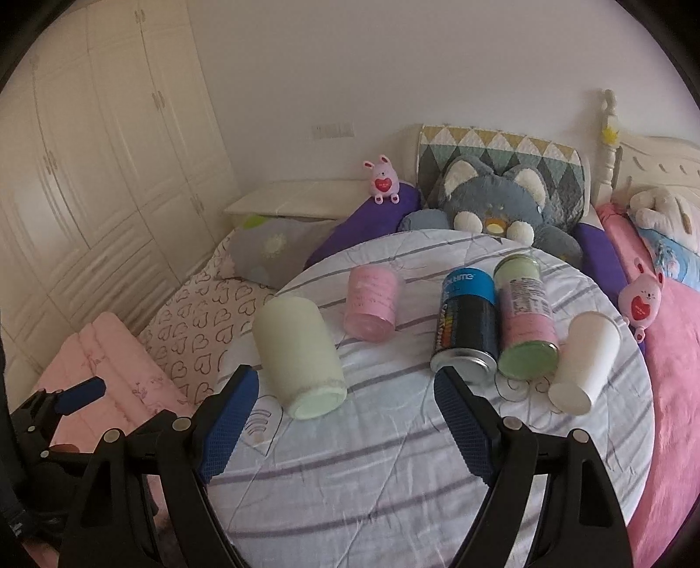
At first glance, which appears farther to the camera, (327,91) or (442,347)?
(327,91)

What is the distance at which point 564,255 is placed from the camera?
59.5 centimetres

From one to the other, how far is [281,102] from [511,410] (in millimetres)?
1650

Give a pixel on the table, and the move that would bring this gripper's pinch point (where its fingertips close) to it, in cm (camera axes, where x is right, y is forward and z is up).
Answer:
(394, 472), offset (4.0, 6.5, -11.2)

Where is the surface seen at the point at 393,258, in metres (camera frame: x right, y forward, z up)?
(0.071, 0.404, 0.061)

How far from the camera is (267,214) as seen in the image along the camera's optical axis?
1.286 m

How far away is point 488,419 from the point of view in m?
0.073

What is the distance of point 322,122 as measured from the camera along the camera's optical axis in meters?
1.192

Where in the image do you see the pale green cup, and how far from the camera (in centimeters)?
(302, 354), 22.8 centimeters

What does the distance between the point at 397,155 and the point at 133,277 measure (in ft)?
5.424

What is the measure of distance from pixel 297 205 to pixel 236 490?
126.4 cm

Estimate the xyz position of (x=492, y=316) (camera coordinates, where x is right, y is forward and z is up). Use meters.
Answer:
(0.139, 0.232, -0.017)

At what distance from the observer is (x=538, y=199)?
0.669 metres

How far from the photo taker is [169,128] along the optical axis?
1192 mm

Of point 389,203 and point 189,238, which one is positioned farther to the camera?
point 189,238

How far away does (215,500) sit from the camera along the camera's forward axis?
0.188 metres

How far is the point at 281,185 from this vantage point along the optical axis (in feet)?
5.131

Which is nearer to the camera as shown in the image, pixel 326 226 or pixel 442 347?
pixel 442 347

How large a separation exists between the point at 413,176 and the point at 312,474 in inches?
40.23
